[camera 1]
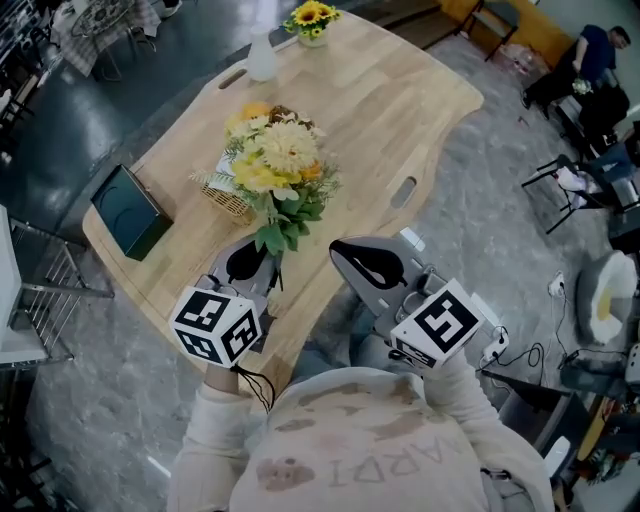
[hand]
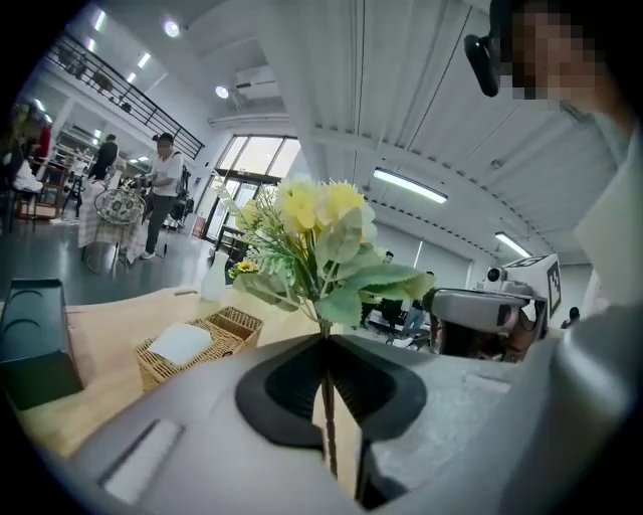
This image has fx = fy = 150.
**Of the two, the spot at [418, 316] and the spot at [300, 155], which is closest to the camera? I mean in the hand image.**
The spot at [418, 316].

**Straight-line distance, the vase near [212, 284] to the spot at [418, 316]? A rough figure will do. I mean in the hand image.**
About 3.2 meters.

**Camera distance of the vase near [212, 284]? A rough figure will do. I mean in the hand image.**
About 0.5 meters.

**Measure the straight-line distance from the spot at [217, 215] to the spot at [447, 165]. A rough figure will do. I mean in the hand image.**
About 6.2 meters.

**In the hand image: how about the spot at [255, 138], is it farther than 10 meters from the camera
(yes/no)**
No.

